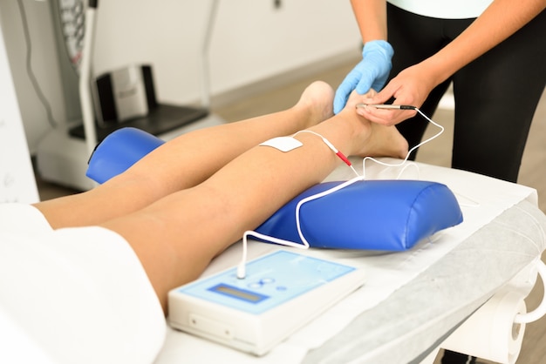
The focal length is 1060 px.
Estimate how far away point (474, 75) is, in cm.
183.7
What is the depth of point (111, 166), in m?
1.743
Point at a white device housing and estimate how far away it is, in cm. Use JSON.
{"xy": [269, 318], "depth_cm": 128.5}
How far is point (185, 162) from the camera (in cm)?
164.4
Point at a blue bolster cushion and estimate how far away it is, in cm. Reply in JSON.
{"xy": [322, 214], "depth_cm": 151.7}
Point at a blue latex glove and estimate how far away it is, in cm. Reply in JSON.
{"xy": [366, 72], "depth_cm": 186.4}
